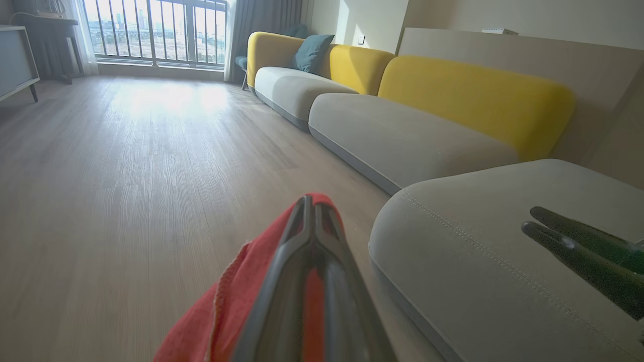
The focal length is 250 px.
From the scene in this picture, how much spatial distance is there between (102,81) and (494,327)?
10.774 feet

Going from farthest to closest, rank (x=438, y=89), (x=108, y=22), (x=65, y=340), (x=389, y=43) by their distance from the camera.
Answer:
(x=108, y=22) → (x=389, y=43) → (x=438, y=89) → (x=65, y=340)

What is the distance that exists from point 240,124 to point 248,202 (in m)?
0.983

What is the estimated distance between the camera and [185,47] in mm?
3072

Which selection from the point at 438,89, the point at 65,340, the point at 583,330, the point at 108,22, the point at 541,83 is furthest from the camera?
the point at 108,22

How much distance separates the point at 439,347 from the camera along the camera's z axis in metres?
0.541

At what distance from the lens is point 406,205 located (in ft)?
1.934

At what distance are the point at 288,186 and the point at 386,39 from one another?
5.723 feet

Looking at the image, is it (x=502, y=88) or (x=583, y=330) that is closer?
(x=583, y=330)

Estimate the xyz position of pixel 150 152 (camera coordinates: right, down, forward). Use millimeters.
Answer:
(-880, -107, 1258)

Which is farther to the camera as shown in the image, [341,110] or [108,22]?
[108,22]

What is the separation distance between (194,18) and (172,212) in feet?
10.273

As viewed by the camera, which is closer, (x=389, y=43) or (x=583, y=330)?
(x=583, y=330)

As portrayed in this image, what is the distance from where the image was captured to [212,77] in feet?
10.303

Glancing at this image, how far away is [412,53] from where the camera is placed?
191.0 centimetres

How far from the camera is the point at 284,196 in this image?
1.089 metres

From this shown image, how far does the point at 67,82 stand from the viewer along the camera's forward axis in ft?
6.840

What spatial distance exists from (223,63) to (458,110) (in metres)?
3.077

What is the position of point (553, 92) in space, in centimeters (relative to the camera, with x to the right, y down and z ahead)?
(102.6, -35.3, 102.8)

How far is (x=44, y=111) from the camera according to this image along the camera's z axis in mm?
1487

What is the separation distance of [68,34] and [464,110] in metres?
3.188

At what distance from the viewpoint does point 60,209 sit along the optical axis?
0.807 metres

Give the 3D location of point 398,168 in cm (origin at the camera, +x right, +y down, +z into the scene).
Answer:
(35.3, -2.3, 110.3)
